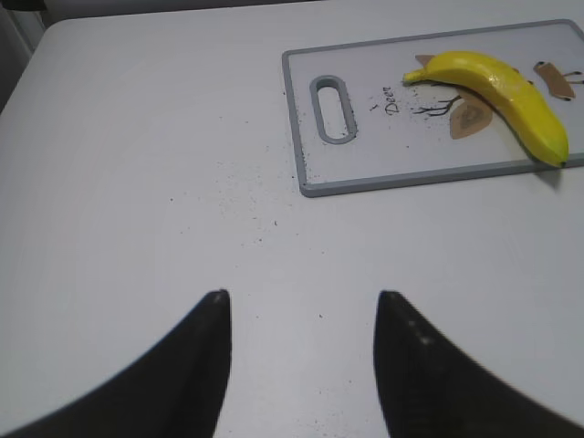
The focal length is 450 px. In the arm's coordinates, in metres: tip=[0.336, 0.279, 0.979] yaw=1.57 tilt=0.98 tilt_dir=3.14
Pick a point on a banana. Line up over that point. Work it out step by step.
Banana: pixel (517, 100)
Spot straight below the gripper: below the image
Error right in the image ≈ 0.210 m
Error up in the image ≈ 0.292 m
Image right, in the arm's axes = (cos(yaw), sin(yaw)) = (cos(1.57), sin(1.57)) = (0.001, 1.000)
Image up, in the arm's axes = (-sin(yaw), cos(yaw)) = (-1.000, 0.001)
Move = error right · image right + error up · image up = 0.210 · (0.001, 1.000) + 0.292 · (-1.000, 0.001) = (-0.292, 0.210) m
Goal = tip + move = (0.336, 0.279) + (-0.292, 0.210) = (0.044, 0.489) m
Length of the move = √((-0.292)² + 0.210²) = 0.360 m
Lined up to begin with (within 0.02 m)? 0.360 ≥ 0.02, so no
